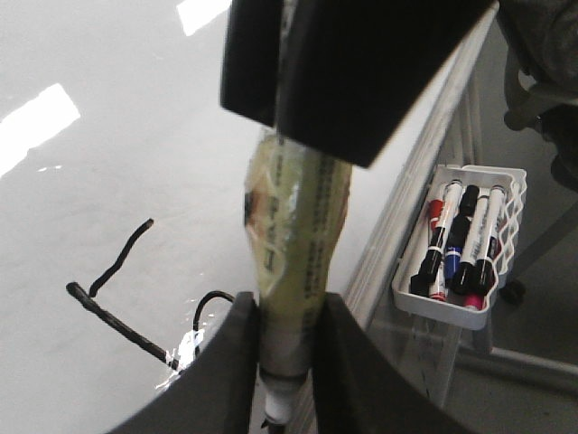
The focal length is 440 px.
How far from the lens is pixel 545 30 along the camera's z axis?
0.635 metres

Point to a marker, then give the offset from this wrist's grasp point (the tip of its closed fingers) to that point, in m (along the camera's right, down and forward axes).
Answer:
(293, 262), offset (0.001, -0.019, -0.021)

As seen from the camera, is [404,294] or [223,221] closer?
[223,221]

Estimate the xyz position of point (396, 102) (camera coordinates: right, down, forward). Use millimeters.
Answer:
(18, -16, 76)

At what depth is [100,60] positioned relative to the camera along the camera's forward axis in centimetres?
23.9

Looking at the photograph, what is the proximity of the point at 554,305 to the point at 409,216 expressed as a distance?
1023 millimetres

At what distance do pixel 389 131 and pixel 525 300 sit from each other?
48.01 inches

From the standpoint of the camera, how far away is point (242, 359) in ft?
0.268

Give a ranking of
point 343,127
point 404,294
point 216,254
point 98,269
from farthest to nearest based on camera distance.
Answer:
1. point 404,294
2. point 216,254
3. point 98,269
4. point 343,127

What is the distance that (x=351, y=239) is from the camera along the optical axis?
0.268 m

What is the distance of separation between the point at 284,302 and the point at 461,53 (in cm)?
41.0

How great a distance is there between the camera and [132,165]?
0.221m

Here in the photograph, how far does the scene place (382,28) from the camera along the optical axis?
6.9 centimetres

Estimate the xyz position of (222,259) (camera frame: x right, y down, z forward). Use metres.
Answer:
(-0.033, 0.030, 0.221)

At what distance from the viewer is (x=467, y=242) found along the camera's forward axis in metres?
0.453

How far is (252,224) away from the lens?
10.0 cm

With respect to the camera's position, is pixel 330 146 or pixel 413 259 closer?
pixel 330 146

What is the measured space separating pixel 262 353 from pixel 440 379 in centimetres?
61.4
